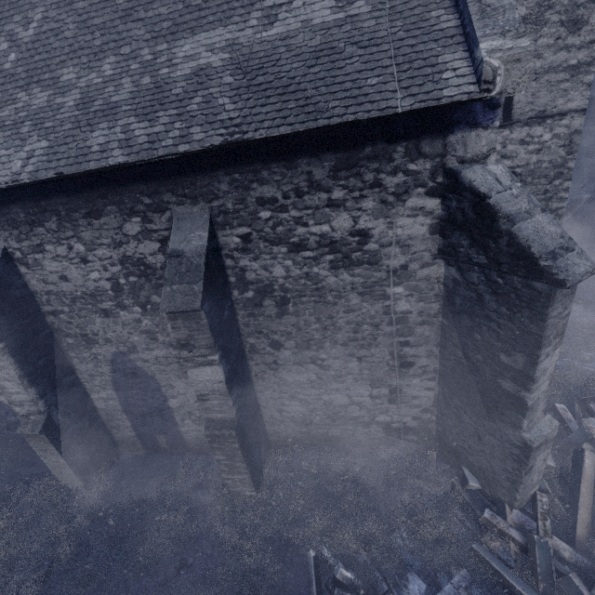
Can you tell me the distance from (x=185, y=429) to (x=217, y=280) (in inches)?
178

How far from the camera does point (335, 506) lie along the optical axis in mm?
5738

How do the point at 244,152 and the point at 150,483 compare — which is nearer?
the point at 244,152

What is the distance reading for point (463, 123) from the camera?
13.0 feet

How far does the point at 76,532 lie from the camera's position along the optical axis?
243 inches

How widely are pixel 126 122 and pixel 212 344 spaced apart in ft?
11.8

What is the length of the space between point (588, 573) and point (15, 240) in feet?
36.5

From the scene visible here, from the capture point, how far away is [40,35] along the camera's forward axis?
530 centimetres

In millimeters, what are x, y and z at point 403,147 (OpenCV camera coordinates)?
(1484, -2111, 4184)

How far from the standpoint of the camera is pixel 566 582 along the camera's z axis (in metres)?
4.18

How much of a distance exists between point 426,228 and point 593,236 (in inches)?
543

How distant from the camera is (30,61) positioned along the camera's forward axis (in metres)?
5.29

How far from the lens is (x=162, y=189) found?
489 centimetres

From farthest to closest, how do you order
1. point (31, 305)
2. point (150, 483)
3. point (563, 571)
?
point (150, 483), point (31, 305), point (563, 571)

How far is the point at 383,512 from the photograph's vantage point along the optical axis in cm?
589

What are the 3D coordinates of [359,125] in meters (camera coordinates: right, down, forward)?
(0.86, -2.39, 4.14)

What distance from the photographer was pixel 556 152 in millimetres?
5941

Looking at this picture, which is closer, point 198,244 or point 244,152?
point 244,152

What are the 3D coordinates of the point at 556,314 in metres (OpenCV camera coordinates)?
(3.23, 0.21, 3.72)

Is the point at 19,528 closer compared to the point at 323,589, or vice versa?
the point at 323,589

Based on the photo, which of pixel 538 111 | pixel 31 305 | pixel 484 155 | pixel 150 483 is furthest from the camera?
pixel 150 483

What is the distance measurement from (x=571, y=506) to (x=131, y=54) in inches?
422

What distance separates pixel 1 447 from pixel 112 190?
30.0 ft
